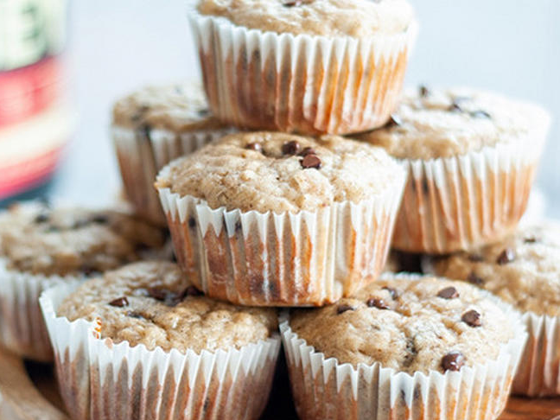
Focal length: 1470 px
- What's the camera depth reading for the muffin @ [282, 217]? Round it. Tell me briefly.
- About 40 cm from the camera.
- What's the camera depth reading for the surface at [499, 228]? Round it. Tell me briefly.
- About 45 cm from the camera.
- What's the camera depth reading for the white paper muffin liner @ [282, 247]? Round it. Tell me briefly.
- About 41 cm from the camera.
